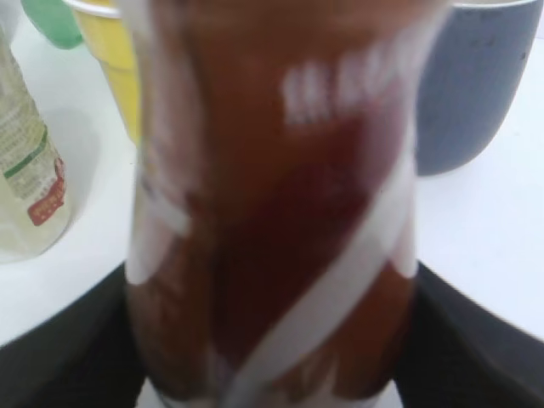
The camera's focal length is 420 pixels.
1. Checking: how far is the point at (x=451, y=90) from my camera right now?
159 mm
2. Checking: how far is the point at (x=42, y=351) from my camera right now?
70 mm
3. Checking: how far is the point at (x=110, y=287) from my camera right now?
93 mm
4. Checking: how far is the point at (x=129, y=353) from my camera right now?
93 mm
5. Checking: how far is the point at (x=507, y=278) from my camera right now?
163 mm
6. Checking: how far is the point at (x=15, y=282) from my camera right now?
156 mm
